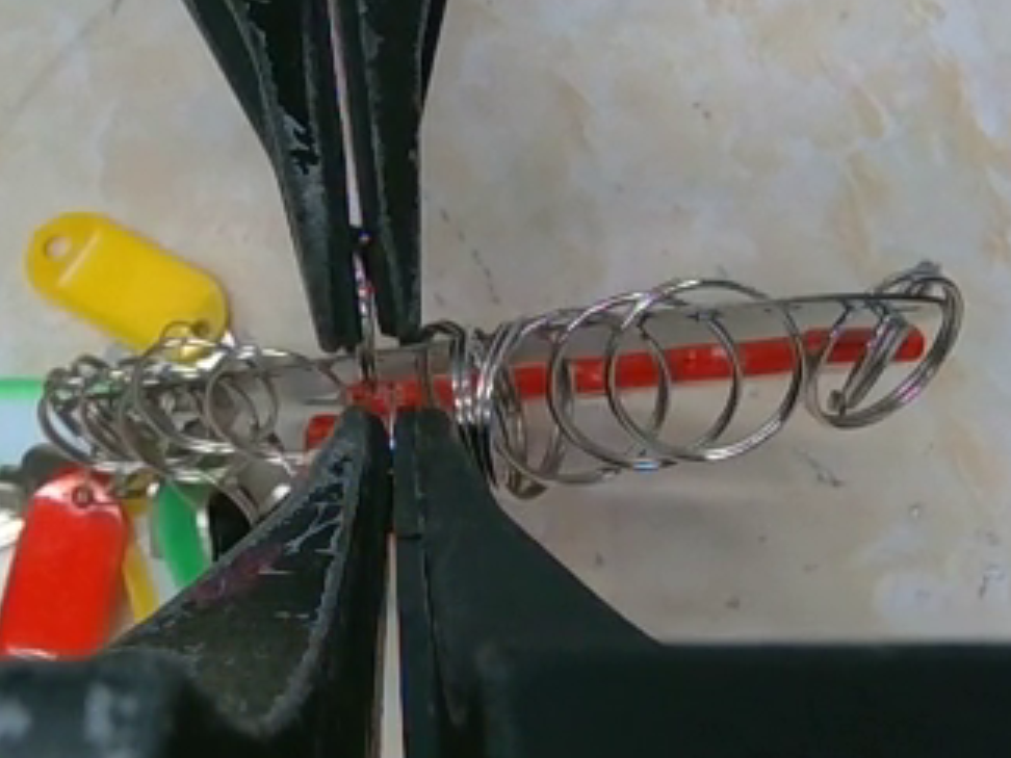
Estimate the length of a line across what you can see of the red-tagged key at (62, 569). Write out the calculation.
True size: about 2.1 cm
Endpoints: (15, 557), (120, 585)
Size in pixels = sqrt((120 - 15)^2 + (585 - 557)^2) = 109 px
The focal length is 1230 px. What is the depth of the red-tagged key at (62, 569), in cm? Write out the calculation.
Depth = focal length * true size / size in pixels = 1230 * 2.1 / 109 = 23.7 cm
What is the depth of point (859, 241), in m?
0.28
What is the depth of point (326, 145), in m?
0.15
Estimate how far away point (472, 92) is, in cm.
28.7
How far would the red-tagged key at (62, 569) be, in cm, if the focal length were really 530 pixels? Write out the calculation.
Depth = focal length * true size / size in pixels = 530 * 2.1 / 109 = 10.2 cm
